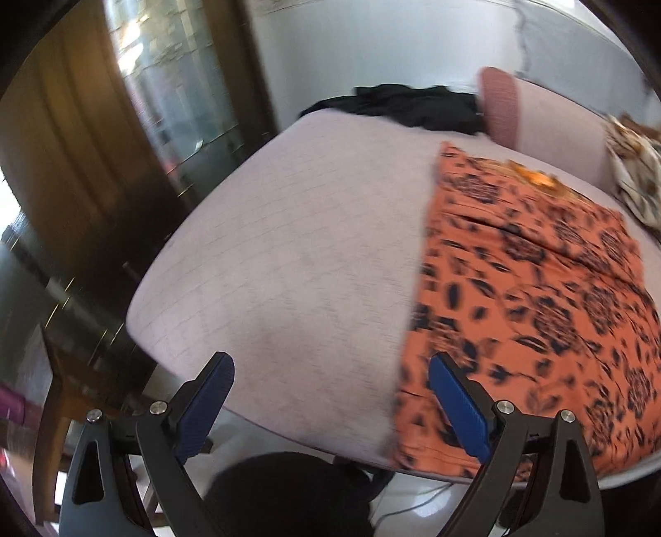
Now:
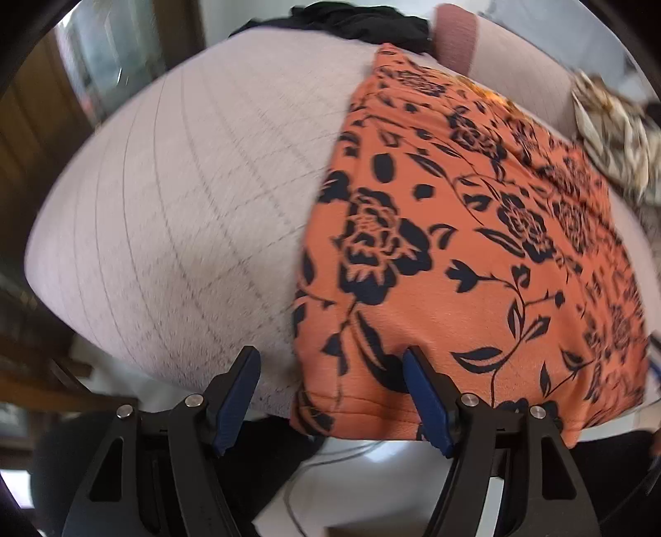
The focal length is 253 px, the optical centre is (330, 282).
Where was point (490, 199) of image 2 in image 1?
[527, 309]
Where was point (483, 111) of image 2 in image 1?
[529, 210]
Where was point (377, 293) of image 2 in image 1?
hidden
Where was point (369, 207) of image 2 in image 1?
[442, 331]
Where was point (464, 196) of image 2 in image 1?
[507, 311]
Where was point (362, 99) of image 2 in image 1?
[435, 221]
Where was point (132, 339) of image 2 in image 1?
[275, 411]
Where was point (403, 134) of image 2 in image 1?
[467, 257]
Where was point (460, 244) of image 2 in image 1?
[500, 352]
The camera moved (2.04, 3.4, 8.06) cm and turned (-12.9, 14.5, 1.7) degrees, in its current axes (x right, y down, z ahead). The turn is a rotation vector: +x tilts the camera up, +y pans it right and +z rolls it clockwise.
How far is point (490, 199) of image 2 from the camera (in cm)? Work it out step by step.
In image 1: (527, 309)
Lens distortion: too large to triangulate
Estimated depth ≈ 15.3 cm
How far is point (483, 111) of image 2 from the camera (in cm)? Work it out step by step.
In image 1: (529, 210)
Lens distortion: too large to triangulate
Estimated depth ≈ 20.6 cm
